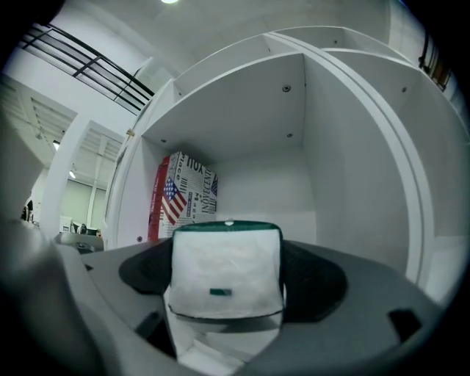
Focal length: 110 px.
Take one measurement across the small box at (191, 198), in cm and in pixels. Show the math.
Actual size ≈ 18.6 cm
Opposite edges: (152, 195), (216, 200)
Apparent size = √((216 − 152)² + (200 − 195)²) = 64 px
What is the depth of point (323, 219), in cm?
17.4
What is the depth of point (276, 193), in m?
0.281
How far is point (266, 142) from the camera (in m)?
0.284
